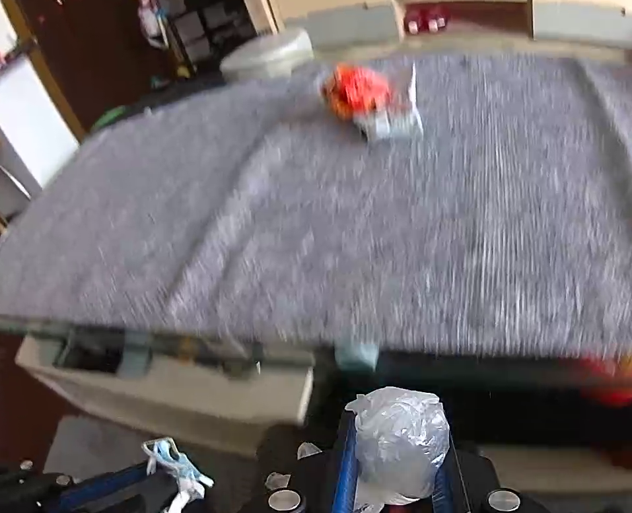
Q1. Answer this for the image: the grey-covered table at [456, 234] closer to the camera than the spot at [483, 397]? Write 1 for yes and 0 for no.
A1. 1

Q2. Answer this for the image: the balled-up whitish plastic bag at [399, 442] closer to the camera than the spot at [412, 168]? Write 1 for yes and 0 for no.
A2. 1

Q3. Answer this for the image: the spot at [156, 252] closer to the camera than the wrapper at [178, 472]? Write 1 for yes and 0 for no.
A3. 0

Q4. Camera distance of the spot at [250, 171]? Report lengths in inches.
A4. about 14.0 in

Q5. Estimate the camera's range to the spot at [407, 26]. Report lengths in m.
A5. about 1.463 m

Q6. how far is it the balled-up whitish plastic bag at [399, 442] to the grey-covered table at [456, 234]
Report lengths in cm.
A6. about 16.3 cm

